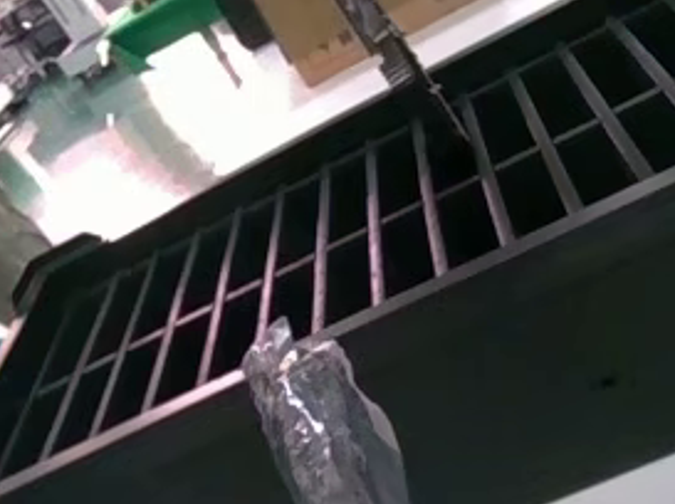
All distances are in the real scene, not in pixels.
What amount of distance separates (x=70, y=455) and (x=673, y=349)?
316 millimetres

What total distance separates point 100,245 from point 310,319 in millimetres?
262

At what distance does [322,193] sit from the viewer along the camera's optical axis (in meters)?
0.712

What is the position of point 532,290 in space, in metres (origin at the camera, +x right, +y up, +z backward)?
(0.093, -0.019, -0.460)

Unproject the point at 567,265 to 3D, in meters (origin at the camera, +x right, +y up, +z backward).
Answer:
(0.108, -0.007, -0.454)

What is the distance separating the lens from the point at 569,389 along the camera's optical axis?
0.487 m

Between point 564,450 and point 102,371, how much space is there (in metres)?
0.320

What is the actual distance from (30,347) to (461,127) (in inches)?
13.92

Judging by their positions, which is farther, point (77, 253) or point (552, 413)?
point (77, 253)

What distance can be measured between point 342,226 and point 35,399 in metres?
0.242

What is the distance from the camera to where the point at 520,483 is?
1.691ft

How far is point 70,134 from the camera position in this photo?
596.4 centimetres

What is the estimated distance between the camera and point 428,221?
58.8 centimetres

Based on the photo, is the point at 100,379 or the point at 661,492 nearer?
the point at 661,492

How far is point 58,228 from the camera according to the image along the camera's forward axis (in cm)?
440.7

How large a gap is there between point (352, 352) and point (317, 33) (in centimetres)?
96.8

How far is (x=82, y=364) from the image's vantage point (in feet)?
2.218

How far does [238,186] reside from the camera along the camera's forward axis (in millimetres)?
769

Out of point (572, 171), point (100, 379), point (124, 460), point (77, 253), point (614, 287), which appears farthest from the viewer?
point (77, 253)

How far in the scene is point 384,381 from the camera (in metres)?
0.485

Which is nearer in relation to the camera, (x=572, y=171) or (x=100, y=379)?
(x=572, y=171)

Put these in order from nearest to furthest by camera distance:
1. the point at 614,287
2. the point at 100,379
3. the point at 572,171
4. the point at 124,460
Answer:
1. the point at 614,287
2. the point at 124,460
3. the point at 572,171
4. the point at 100,379

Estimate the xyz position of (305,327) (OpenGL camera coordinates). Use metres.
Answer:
(-0.019, -0.047, -0.596)
